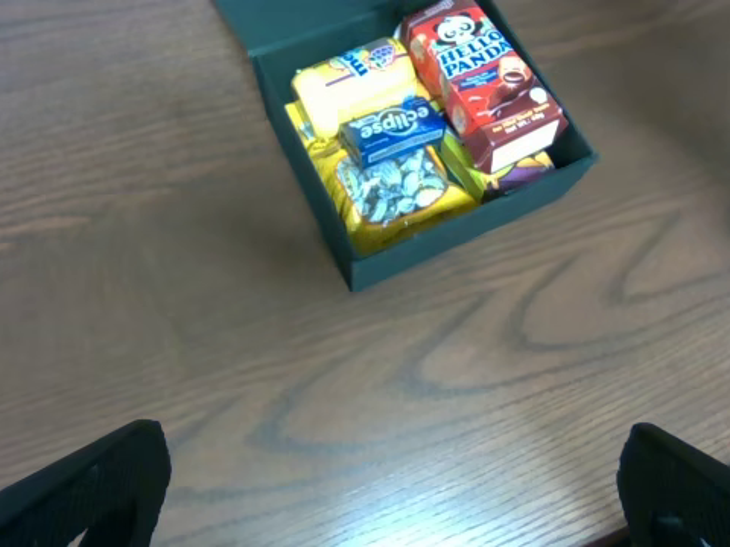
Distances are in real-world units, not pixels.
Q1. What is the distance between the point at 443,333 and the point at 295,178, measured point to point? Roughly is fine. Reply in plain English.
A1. Around 0.18 meters.

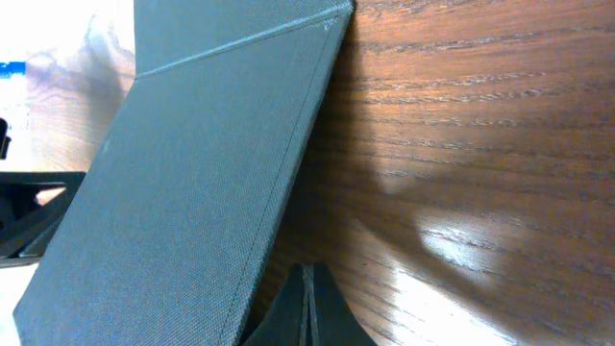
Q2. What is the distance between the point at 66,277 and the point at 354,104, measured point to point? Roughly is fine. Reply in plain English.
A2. Around 0.17 meters.

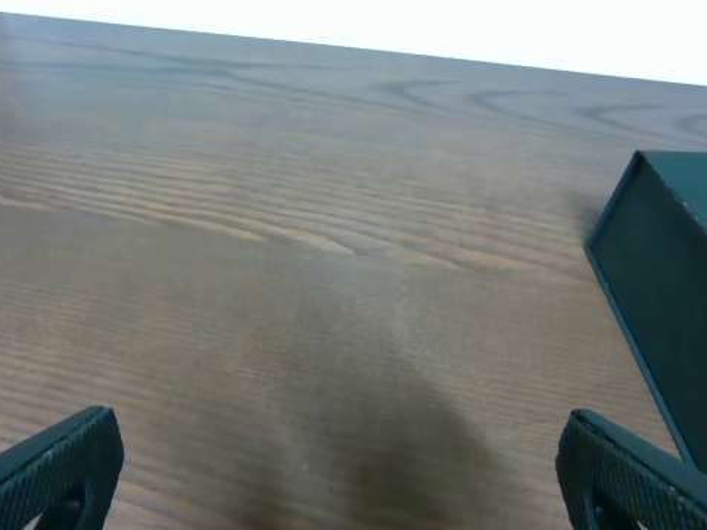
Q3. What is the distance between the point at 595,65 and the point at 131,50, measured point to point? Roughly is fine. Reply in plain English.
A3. Around 0.54 meters.

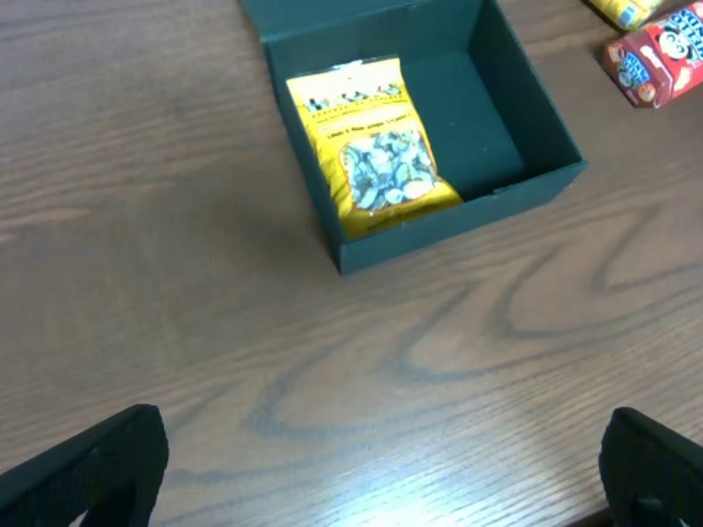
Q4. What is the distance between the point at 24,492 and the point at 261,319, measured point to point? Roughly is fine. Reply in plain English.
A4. Around 0.33 meters.

